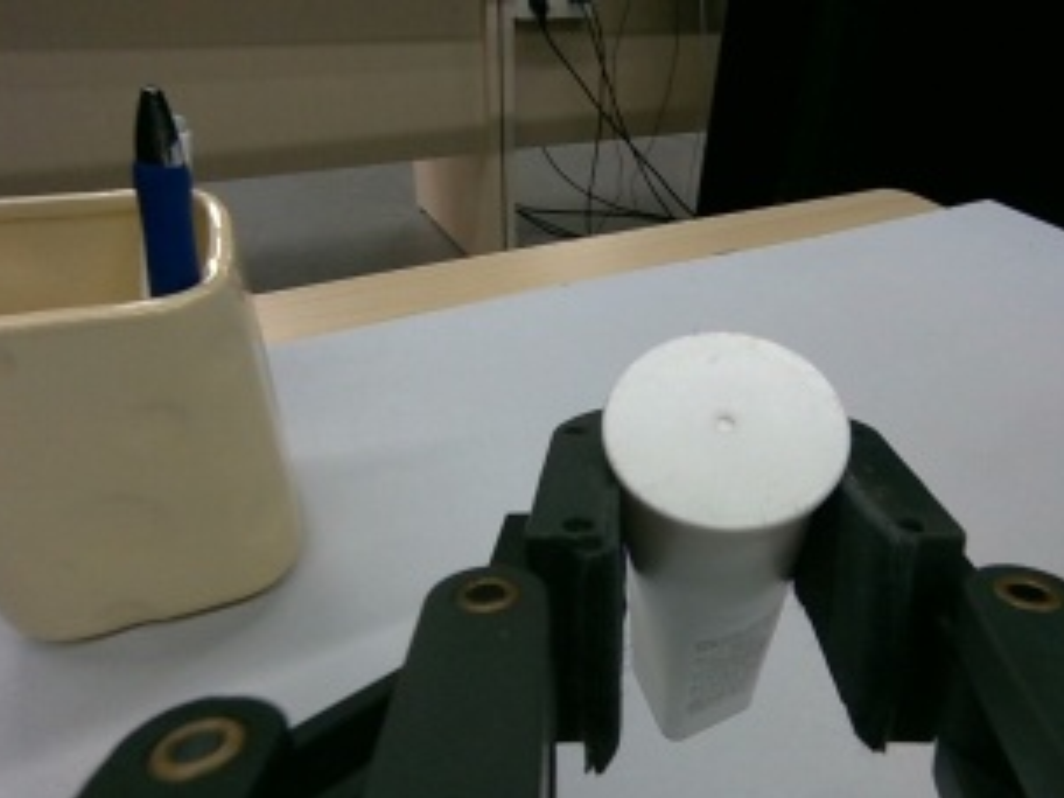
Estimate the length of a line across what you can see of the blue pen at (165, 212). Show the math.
Real span ≈ 4.9 cm
Edges: (155, 88), (172, 293)
Span in pixels = √((172 - 155)² + (293 - 88)²) = 206 px
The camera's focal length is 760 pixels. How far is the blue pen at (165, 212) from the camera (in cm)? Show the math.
Distance from the camera = focal length × real span / span in pixels = 760 × 4.9 / 206 = 18.1 cm
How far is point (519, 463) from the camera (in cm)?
32.3
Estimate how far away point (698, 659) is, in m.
0.116
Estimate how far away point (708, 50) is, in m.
1.756
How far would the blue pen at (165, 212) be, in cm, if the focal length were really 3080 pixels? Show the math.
Distance from the camera = focal length × real span / span in pixels = 3080 × 4.9 / 206 = 73.3 cm
